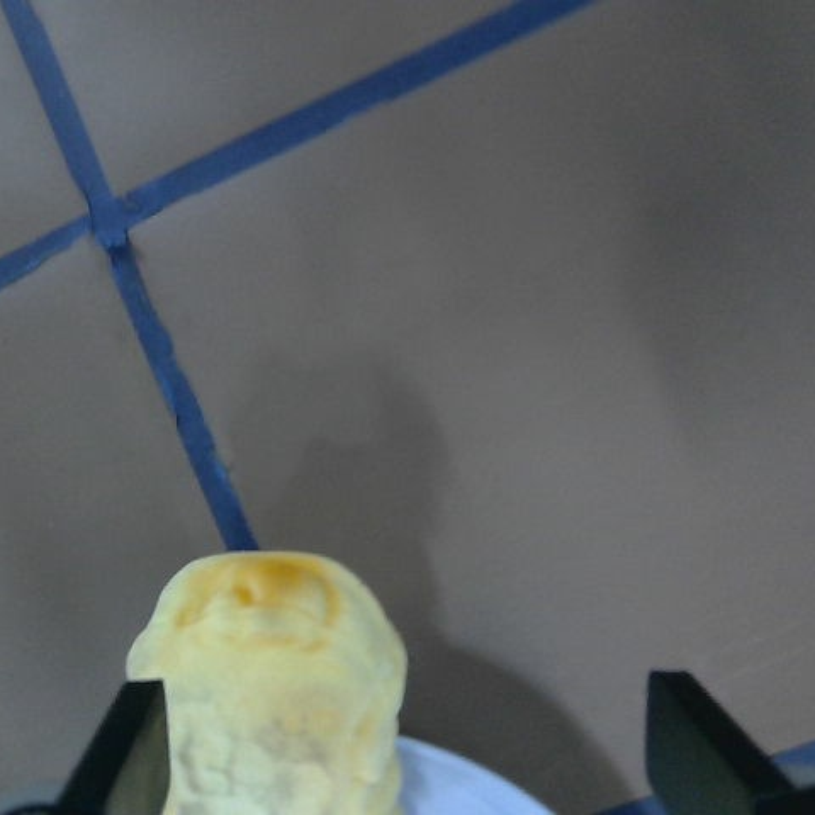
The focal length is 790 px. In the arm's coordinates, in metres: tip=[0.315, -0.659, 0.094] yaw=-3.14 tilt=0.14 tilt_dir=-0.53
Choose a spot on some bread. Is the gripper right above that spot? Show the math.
Bread: pixel (277, 654)
Where the gripper would land: (416, 585)
Error right in the picture ≈ -0.033 m
Error up in the picture ≈ -0.002 m
Picture right, in the arm's axes = (cos(yaw), sin(yaw)) = (cos(-3.14), sin(-3.14)) = (-1.000, -0.002)
Picture up, in the arm's axes = (-sin(yaw), cos(yaw)) = (0.002, -1.000)
Move = error right × picture right + error up × picture up = -0.033 × (-1.000, -0.002) + (-0.002) × (0.002, -1.000) = (0.033, 0.002) m
Target = tip + move = (0.315, -0.659) + (0.033, 0.002) = (0.348, -0.657) m
Distance to move = √(0.033² + 0.002²) = 0.033 m
Lined up (within 0.02 m)? 0.033 ≥ 0.02, so no
